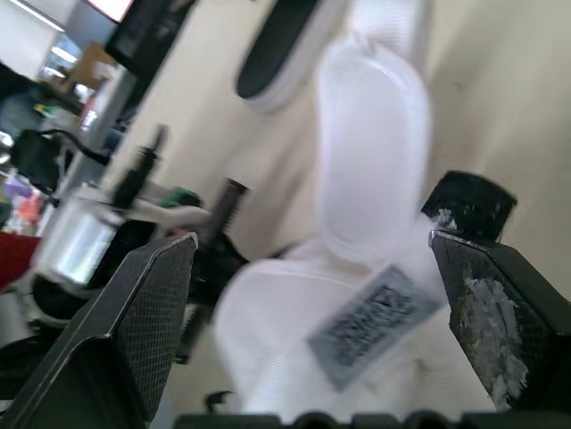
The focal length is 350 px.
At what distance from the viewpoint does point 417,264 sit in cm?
10.2

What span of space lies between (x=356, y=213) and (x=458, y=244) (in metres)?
0.047

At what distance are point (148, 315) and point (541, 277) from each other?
7.9 cm

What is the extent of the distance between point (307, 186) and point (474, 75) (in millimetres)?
116

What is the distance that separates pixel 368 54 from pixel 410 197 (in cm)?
5.3

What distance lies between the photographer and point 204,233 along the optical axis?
20.8 cm

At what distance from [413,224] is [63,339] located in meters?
0.095

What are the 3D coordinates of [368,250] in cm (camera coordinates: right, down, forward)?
(2.9, 1.2, 11.8)

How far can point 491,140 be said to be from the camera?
157mm

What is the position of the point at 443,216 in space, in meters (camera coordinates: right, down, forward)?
(0.047, 0.000, 0.102)

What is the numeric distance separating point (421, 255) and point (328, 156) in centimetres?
5.6

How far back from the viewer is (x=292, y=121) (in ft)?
0.919

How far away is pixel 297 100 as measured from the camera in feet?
0.937

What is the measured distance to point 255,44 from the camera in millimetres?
328

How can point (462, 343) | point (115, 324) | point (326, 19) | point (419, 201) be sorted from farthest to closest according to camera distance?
point (326, 19) → point (419, 201) → point (462, 343) → point (115, 324)

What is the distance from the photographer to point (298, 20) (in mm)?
291

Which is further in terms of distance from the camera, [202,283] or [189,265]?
[202,283]

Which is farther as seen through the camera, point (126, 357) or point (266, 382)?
point (266, 382)

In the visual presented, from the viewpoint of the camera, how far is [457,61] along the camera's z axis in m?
0.186

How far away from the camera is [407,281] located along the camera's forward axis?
0.102m

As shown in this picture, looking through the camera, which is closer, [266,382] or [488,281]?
[488,281]

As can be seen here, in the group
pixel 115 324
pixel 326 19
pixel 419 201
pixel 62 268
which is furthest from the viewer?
pixel 326 19

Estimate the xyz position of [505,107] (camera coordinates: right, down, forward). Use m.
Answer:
(0.102, -0.050, 0.158)
